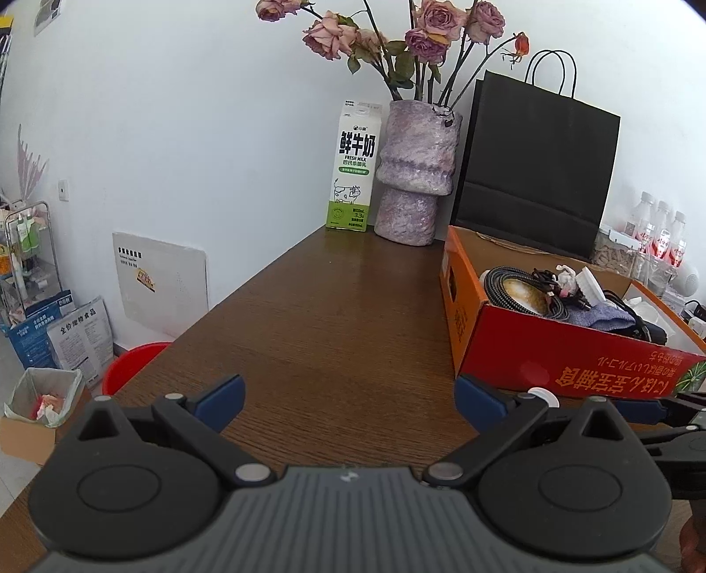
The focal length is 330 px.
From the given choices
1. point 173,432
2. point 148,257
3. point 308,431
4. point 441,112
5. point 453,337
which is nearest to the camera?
point 173,432

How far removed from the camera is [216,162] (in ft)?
2.28

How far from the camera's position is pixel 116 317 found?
1.05 m

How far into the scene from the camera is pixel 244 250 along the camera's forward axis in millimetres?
773

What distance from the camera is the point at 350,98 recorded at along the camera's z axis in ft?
1.87

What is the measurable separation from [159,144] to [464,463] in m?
0.95

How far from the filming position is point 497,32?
318 millimetres

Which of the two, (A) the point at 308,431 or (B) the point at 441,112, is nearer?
(A) the point at 308,431

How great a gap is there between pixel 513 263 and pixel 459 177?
18.2 cm

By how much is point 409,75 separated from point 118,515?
0.57 meters

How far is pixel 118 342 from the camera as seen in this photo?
1.12 m

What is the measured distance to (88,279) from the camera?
1.02 meters

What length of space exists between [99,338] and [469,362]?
1.36 metres

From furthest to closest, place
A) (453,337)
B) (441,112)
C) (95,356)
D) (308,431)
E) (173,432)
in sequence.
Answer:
(95,356) → (441,112) → (453,337) → (308,431) → (173,432)

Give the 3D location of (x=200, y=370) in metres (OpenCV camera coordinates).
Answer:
(-0.110, 0.055, 0.220)

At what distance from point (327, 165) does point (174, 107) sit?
459mm

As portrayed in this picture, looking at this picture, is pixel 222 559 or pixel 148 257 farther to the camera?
pixel 148 257

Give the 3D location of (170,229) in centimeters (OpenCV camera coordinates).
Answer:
(-50.0, -18.4, 80.8)

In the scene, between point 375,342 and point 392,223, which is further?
point 392,223

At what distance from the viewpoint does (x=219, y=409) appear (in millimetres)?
108

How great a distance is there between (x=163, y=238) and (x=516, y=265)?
2.887 feet

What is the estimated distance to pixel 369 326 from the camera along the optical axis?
30.4 centimetres

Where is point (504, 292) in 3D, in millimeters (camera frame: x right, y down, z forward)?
(132, -3, 261)
